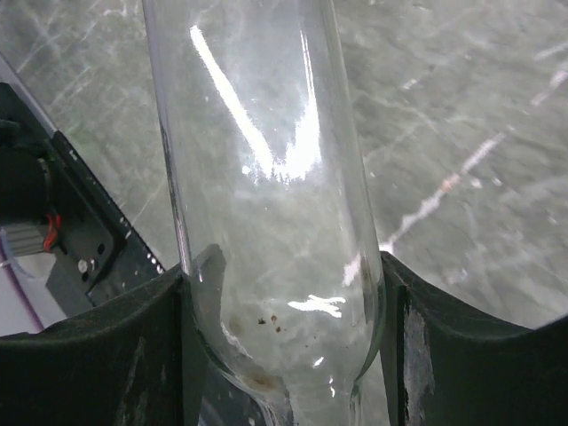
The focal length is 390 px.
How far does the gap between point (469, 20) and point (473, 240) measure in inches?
4.07

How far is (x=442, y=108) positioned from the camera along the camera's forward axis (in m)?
0.18

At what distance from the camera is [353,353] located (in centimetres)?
11.7

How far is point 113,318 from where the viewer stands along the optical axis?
0.08 metres

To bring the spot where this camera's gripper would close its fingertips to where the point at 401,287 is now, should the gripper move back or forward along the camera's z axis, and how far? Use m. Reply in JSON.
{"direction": "back", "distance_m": 0.052}

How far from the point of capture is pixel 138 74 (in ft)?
0.92

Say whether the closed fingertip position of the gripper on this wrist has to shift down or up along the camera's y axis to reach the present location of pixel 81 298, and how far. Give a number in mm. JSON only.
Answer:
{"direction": "down", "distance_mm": 56}

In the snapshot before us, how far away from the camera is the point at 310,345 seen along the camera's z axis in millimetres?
115

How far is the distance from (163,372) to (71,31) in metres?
0.32

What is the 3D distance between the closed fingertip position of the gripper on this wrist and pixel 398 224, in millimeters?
75

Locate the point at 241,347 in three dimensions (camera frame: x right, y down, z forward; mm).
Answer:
(-12, 40, 115)

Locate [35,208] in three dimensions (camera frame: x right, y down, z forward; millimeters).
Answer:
(-197, -4, 320)

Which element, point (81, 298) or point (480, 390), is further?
point (81, 298)

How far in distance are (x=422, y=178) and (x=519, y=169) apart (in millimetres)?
44

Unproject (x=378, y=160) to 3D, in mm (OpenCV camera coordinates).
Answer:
(50, -28, 200)

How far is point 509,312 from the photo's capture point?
0.580 ft

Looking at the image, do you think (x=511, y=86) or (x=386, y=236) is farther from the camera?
(x=386, y=236)

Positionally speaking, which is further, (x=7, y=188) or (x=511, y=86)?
(x=7, y=188)

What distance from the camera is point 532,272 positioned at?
170mm

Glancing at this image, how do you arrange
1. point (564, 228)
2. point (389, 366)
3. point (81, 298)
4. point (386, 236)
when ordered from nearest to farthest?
point (389, 366) → point (564, 228) → point (386, 236) → point (81, 298)

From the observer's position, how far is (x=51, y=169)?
326 mm

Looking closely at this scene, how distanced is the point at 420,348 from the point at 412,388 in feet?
0.04

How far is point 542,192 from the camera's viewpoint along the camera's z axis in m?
0.16

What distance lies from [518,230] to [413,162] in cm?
5.9

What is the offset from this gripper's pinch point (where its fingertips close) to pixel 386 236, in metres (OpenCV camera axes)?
(0.049, -0.005, 0.054)

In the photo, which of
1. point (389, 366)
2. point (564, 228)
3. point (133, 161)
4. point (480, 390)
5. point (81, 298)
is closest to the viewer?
point (480, 390)

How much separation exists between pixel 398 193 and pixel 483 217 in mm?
42
